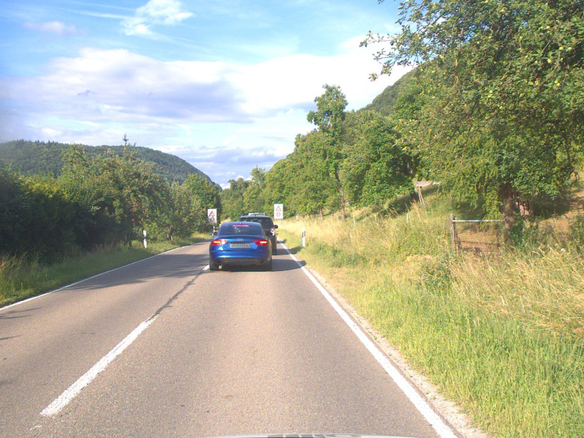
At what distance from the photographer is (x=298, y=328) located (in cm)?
825

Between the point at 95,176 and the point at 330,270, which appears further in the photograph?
the point at 95,176

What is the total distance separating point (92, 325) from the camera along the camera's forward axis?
8.51 meters

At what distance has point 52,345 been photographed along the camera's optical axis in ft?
23.4

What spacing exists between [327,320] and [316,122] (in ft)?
115

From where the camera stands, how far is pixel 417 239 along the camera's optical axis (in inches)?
705

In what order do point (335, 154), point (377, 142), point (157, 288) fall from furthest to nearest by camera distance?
point (335, 154)
point (377, 142)
point (157, 288)

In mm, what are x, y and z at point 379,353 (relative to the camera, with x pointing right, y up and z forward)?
(1010, -1483, 6851)

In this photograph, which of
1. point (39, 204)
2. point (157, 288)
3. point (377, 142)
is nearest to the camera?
point (157, 288)

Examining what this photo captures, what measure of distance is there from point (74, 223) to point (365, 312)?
2284 cm

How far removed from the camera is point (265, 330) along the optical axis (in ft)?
26.5

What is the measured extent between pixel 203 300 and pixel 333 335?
150 inches

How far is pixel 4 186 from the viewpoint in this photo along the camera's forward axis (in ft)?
64.4

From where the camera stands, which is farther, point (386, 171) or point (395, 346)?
point (386, 171)

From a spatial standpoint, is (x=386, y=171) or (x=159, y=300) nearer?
(x=159, y=300)

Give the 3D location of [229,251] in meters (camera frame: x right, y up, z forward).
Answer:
(-1.74, -0.85, 16.29)

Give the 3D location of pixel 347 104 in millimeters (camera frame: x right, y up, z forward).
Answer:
(4004, 7848, 42479)

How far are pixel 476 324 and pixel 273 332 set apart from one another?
259 cm

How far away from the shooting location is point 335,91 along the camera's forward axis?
42899mm

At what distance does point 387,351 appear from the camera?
280 inches

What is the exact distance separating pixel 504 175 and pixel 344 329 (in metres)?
15.3

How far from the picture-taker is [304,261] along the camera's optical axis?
21075mm

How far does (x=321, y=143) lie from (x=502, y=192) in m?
19.4
